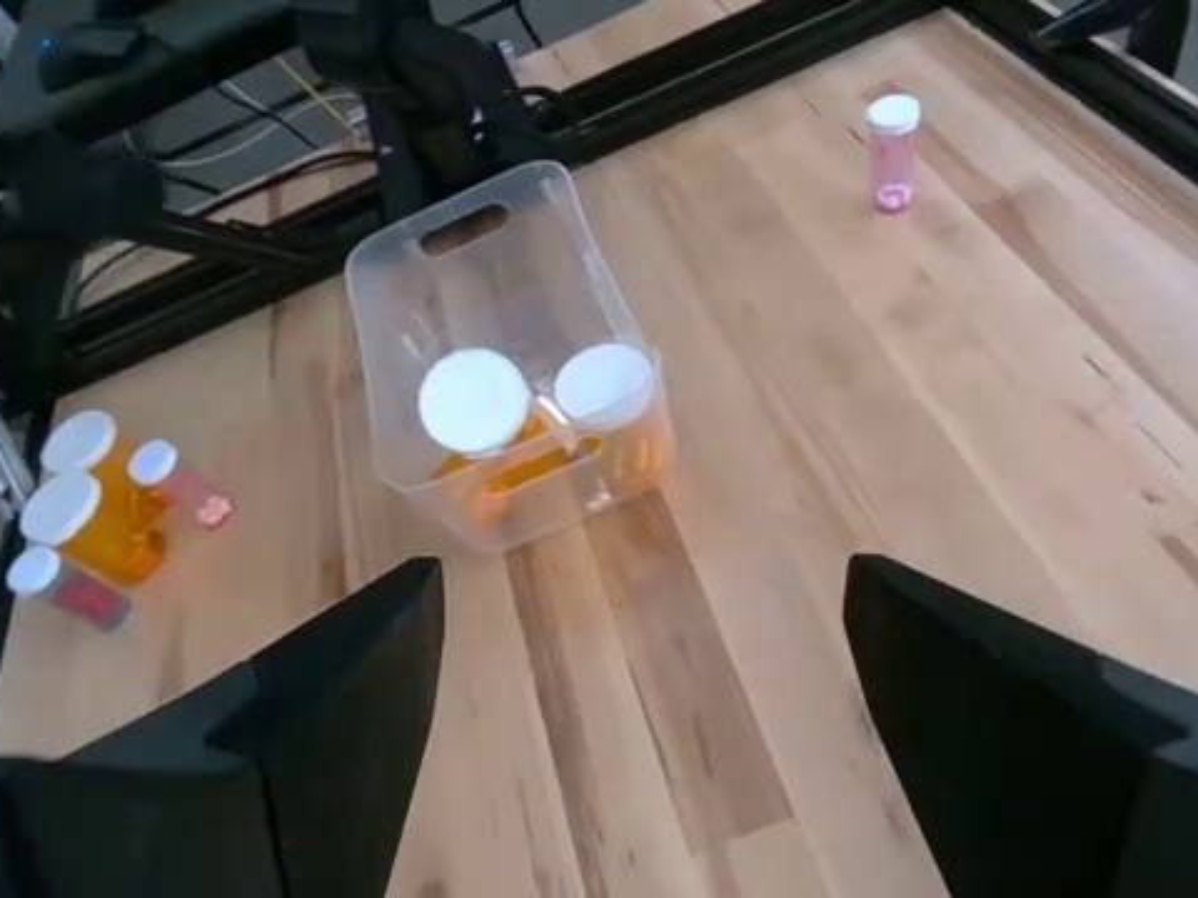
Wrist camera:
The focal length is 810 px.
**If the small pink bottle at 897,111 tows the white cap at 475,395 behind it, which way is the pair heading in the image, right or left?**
Right.

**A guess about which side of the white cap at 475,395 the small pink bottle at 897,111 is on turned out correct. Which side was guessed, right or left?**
Right.

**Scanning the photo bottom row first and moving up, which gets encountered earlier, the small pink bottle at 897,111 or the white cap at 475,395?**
The white cap.

